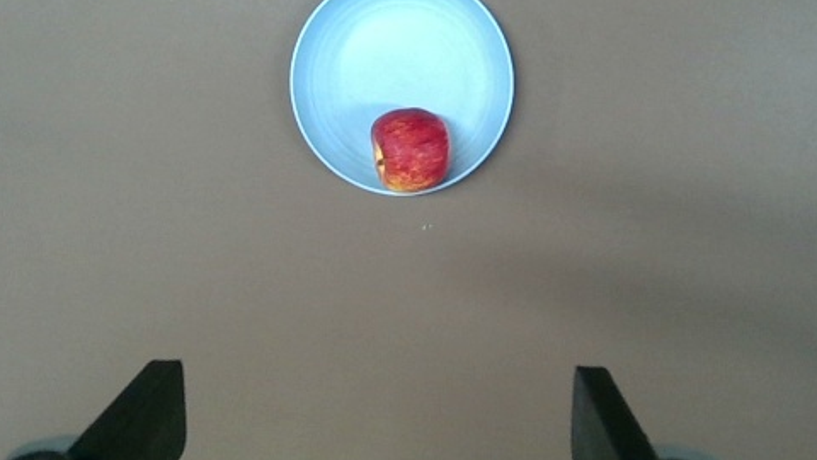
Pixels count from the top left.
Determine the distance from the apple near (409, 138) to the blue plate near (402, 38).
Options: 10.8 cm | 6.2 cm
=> 10.8 cm
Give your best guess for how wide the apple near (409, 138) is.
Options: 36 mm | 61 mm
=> 61 mm
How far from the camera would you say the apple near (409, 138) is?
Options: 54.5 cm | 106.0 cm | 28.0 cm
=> 54.5 cm
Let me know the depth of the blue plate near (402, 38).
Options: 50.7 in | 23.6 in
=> 23.6 in
